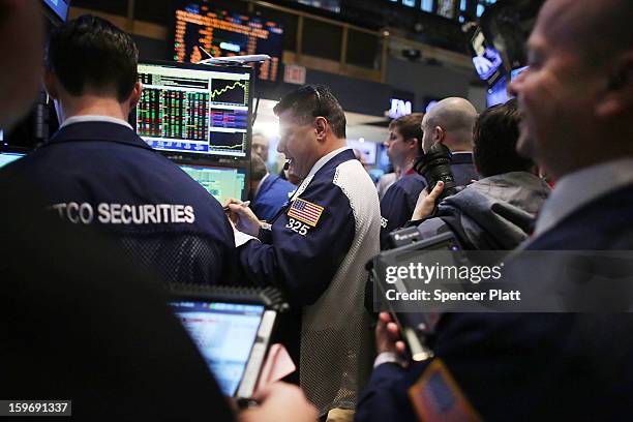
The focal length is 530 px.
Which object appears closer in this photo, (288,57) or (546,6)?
(546,6)

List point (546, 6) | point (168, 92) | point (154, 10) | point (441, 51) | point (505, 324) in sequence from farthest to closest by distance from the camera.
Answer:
point (441, 51)
point (154, 10)
point (168, 92)
point (546, 6)
point (505, 324)

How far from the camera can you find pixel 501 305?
864mm

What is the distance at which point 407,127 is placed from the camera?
11.4 feet

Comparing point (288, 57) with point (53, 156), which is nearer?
point (53, 156)

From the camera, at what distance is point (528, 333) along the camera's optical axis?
717 mm

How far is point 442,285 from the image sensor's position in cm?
108

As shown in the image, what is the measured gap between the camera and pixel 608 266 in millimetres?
757

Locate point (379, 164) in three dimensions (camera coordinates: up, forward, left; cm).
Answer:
(96, 1098, -130)

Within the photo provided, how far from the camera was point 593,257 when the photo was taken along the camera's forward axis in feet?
2.44

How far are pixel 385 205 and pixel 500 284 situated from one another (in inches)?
78.5

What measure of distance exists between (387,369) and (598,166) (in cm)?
48

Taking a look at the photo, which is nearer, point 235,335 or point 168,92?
point 235,335

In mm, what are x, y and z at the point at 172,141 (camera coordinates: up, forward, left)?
(281, 2123, 580)

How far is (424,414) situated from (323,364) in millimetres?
1306

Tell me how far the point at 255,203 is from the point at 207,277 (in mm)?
1796

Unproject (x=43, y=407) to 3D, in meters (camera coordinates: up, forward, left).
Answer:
(-0.18, 0.49, 0.25)

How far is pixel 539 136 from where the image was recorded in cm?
87

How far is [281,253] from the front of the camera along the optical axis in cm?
186

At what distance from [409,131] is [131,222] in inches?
100

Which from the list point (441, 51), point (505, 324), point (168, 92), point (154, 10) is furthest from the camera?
point (441, 51)

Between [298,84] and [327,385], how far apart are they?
577cm

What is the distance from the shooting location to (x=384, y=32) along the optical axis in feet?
29.4
